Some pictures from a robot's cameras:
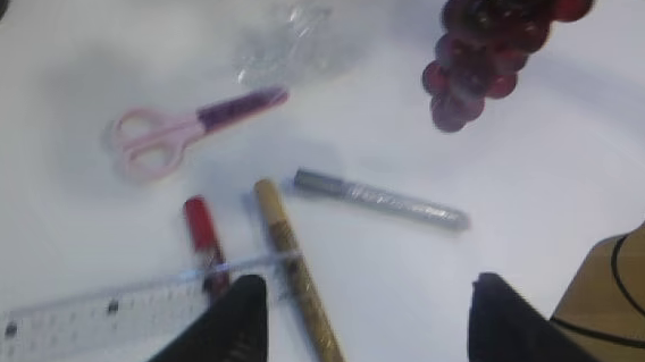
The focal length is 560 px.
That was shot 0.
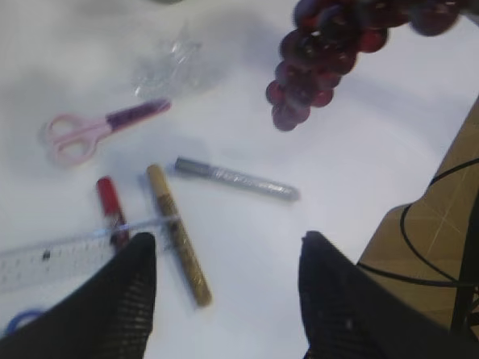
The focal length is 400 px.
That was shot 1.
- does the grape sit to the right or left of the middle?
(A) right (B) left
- A
